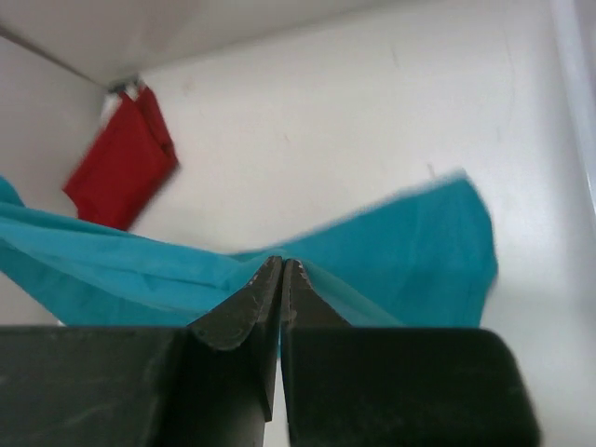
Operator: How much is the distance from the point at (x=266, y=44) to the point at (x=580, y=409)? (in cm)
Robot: 57.7 cm
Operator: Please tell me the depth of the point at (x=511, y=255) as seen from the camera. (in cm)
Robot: 33.9 cm
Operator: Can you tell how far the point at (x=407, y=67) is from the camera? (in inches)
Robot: 16.8 in
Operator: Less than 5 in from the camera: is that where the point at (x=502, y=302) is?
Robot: no
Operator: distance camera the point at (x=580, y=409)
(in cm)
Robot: 29.5 cm
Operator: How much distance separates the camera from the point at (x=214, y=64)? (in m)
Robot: 0.616 m
